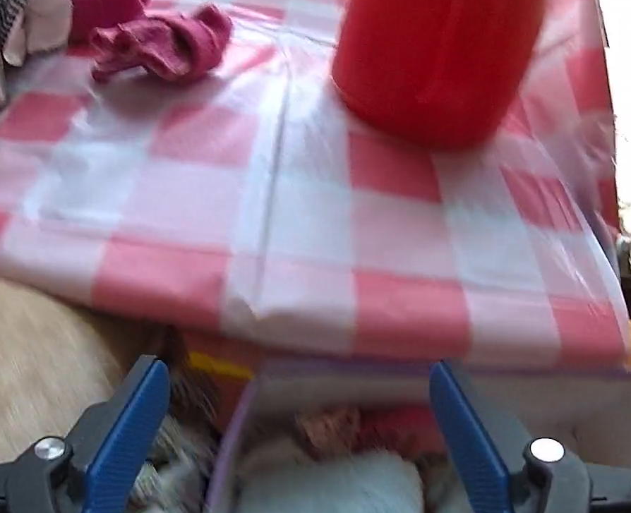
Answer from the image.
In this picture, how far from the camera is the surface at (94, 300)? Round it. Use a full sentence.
Measured from the camera, the surface at (94, 300) is 17 cm away.
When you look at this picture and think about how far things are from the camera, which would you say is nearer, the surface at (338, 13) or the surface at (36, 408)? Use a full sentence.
In this photo, of the surface at (338, 13) and the surface at (36, 408), the one closer to the camera is the surface at (36, 408).
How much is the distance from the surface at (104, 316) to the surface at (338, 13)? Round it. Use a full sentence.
In the real scene, the surface at (104, 316) and the surface at (338, 13) are separated by 40 cm, point to point.
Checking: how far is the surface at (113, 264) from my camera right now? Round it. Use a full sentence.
The depth of the surface at (113, 264) is 17 cm.
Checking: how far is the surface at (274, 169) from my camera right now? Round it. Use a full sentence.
Looking through the camera, the surface at (274, 169) is about 23 cm away.
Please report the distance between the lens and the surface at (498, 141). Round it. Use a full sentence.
Seen from the camera, the surface at (498, 141) lies at a depth of 30 cm.
